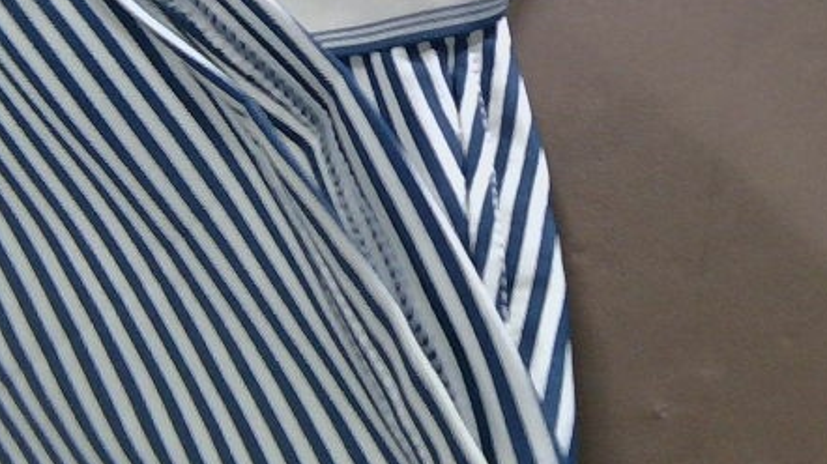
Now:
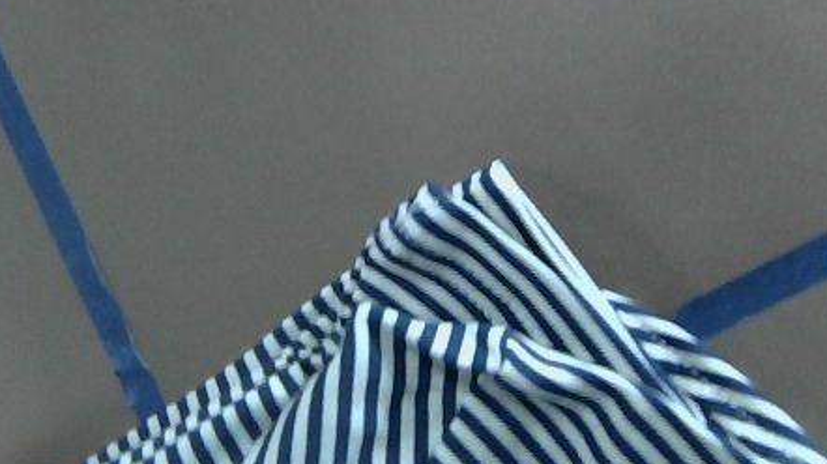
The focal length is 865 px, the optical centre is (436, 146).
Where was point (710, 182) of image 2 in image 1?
out of view
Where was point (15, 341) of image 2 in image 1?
out of view
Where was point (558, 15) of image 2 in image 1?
out of view
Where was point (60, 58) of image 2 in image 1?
out of view
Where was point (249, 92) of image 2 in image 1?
out of view
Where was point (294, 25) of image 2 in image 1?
out of view
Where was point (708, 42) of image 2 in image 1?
out of view
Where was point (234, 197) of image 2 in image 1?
out of view
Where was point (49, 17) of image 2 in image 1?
out of view
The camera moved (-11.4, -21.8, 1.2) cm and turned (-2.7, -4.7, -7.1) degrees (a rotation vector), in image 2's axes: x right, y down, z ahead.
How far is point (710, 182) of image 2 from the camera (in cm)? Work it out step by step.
Match in image 1: out of view, so can't triangulate
Depth ≈ 21.0 cm
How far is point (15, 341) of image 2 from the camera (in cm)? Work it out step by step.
Match in image 1: out of view, so can't triangulate
Depth ≈ 25.1 cm
